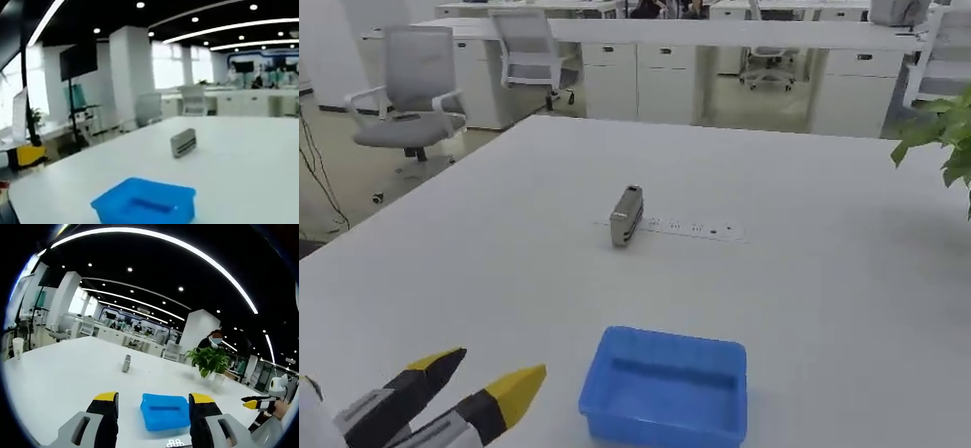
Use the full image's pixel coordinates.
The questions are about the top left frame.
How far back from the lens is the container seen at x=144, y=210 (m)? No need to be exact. 0.4 meters.
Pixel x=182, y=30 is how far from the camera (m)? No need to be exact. 5.4 meters.
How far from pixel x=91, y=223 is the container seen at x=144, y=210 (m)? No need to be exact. 0.1 meters.
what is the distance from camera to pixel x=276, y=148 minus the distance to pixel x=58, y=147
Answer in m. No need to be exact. -2.3 meters.
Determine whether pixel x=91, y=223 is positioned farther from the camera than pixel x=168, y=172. No.
